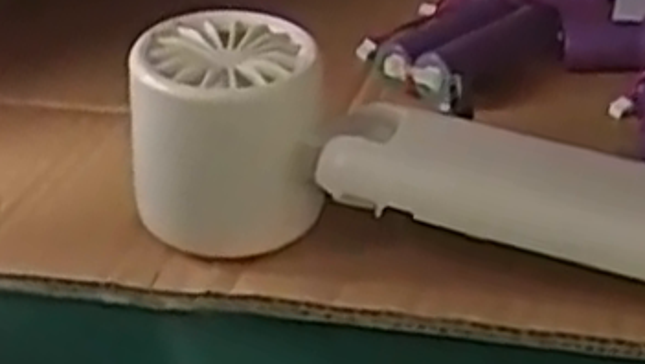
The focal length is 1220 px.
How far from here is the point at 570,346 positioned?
12.75 inches

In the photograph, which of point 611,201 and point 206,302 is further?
point 206,302

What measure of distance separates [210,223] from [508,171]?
87 mm

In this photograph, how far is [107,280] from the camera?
1.172 ft

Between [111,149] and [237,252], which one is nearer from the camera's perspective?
[237,252]

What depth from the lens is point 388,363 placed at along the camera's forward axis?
341 millimetres

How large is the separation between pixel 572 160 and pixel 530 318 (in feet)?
0.148

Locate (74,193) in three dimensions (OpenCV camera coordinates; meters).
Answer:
(-0.079, 0.004, 0.396)

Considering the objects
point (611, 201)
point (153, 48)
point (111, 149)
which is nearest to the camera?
point (611, 201)

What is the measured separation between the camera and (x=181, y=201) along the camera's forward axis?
0.354 m

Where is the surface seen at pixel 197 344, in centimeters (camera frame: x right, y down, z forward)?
(-3.6, 4.7, 35.7)

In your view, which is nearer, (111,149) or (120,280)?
(120,280)

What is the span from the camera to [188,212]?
0.355 metres

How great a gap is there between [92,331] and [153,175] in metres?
0.052

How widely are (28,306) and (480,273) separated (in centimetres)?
13.6

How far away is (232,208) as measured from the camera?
353mm

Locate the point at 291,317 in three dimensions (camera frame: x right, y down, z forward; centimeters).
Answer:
(-0.9, 3.8, 34.4)

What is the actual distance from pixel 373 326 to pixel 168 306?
0.201 ft

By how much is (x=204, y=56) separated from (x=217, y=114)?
2.3 cm

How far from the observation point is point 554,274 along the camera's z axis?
0.324 metres

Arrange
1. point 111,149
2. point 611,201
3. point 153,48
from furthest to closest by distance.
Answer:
point 111,149
point 153,48
point 611,201

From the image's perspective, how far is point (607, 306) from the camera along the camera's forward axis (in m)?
0.320

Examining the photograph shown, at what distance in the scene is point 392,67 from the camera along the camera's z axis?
441 mm
